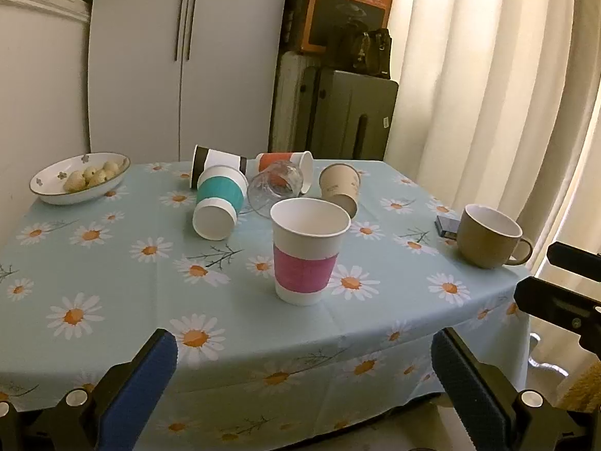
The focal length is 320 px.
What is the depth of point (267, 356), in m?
0.27
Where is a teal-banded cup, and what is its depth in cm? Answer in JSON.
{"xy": [217, 203], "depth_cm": 37.2}
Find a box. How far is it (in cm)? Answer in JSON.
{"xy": [340, 2], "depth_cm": 115.6}
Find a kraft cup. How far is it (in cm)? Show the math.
Location: (340, 189)
Edges: (320, 188), (359, 192)
Size in pixels = sqrt((359 - 320)**2 + (192 - 188)**2) = 39 px
Actual size ~ 6.1 cm
Distance from the camera = focal length * actual size / size in pixels = 320 * 6.1 / 39 = 50.1 cm
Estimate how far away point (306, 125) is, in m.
1.40
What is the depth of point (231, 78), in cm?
146.5
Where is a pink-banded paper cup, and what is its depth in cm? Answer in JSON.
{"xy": [307, 250], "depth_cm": 27.7}
